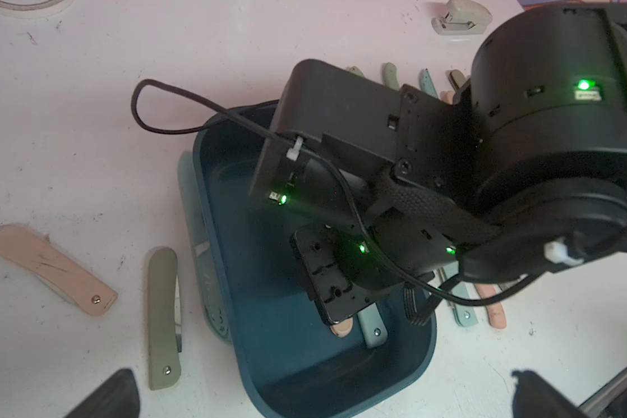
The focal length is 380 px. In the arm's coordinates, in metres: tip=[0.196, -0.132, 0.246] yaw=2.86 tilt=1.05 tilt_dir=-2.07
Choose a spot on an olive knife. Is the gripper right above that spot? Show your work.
Olive knife: pixel (161, 318)
Going straight down, the gripper lands at: (212, 408)
Gap right in the image ≈ -0.046 m
Gap up in the image ≈ 0.056 m
Image right, in the arm's axes = (cos(yaw), sin(yaw)) = (cos(2.86), sin(2.86)) = (-0.961, 0.278)
Image up, in the arm's axes = (-sin(yaw), cos(yaw)) = (-0.278, -0.961)
Move = gap right · image right + gap up · image up = -0.046 · (-0.961, 0.278) + 0.056 · (-0.278, -0.961) = (0.029, -0.067) m
Goal = tip + move = (0.196, -0.132) + (0.029, -0.067) = (0.225, -0.199) m
Length of the move = √(0.029² + (-0.067)²) = 0.073 m
Lined up (within 0.02 m)? 0.073 ≥ 0.02, so no
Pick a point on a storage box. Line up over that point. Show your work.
Storage box: pixel (305, 389)
Going straight down, the gripper lands at: (212, 408)
Gap right in the image ≈ 0.069 m
Gap up in the image ≈ 0.011 m
Image right, in the arm's axes = (cos(yaw), sin(yaw)) = (cos(2.86), sin(2.86)) = (-0.961, 0.278)
Image up, in the arm's axes = (-sin(yaw), cos(yaw)) = (-0.278, -0.961)
Move = gap right · image right + gap up · image up = 0.069 · (-0.961, 0.278) + 0.011 · (-0.278, -0.961) = (-0.069, 0.009) m
Goal = tip + move = (0.196, -0.132) + (-0.069, 0.009) = (0.127, -0.123) m
Length of the move = √((-0.069)² + 0.009²) = 0.070 m
Lined up before moving (within 0.02 m)? 0.070 ≥ 0.02, so no
